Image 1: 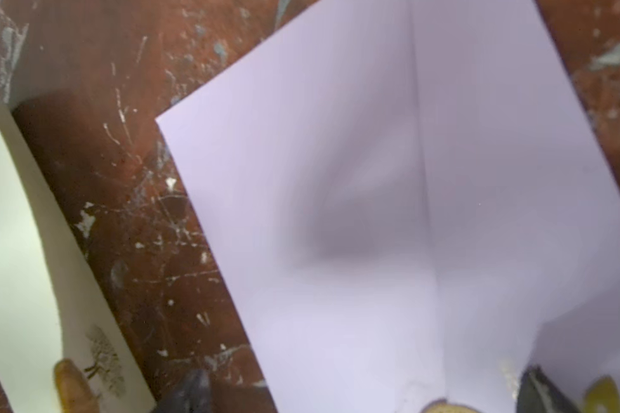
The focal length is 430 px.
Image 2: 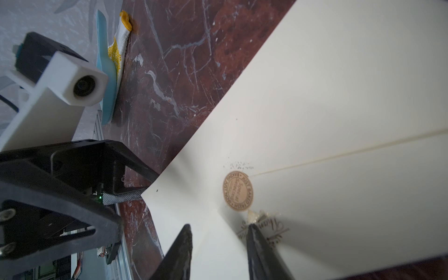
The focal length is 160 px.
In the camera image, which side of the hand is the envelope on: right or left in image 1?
right
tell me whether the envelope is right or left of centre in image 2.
right
